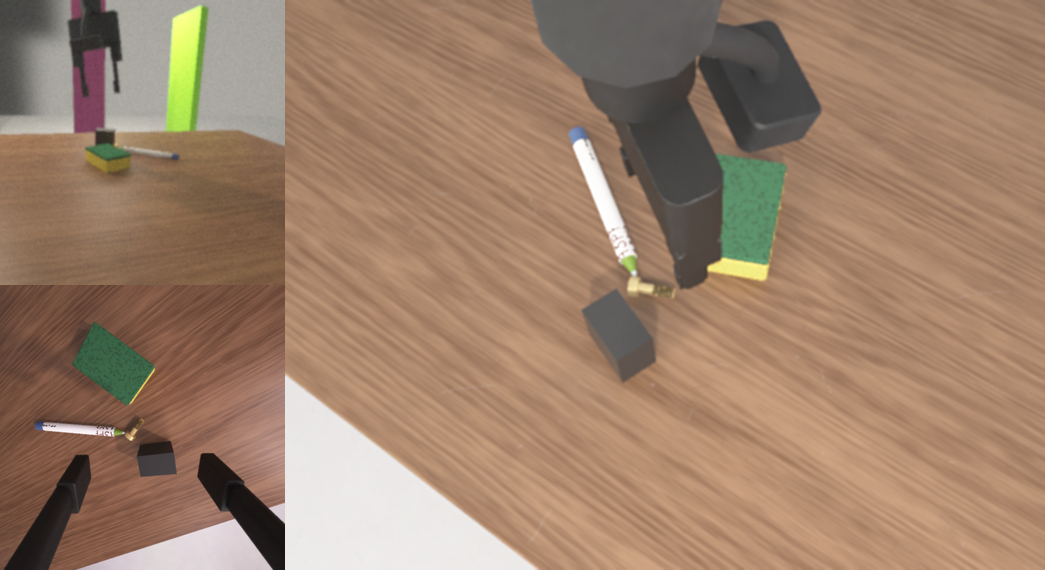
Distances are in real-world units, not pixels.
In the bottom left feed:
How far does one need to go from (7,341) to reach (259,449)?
393mm

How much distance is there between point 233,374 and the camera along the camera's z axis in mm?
202

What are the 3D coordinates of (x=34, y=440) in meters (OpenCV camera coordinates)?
(-0.188, 0.022, 0.250)

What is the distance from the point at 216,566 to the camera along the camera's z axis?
3.653 ft

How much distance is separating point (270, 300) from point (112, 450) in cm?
26.5

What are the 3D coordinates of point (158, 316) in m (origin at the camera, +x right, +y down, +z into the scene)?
(0.019, -0.137, 0.193)

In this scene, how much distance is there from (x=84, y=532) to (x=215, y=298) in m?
0.415

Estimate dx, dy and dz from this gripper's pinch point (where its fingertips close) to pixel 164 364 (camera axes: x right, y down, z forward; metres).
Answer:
(0.027, -0.107, 0.108)

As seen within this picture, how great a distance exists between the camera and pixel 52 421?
0.782ft

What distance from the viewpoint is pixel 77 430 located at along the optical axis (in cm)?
22.4

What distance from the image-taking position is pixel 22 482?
27.4 centimetres

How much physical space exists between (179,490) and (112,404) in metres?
0.170

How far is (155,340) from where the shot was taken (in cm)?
19.9

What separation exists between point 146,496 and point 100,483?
81mm

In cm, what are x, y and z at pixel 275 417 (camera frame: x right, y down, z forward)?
(16.7, -1.2, 21.1)

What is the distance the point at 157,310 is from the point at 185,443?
0.176m

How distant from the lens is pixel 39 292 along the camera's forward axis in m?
0.195

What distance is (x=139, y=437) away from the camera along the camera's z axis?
0.232 metres

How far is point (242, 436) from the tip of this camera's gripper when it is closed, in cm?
18.0

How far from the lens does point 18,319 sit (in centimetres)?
20.5
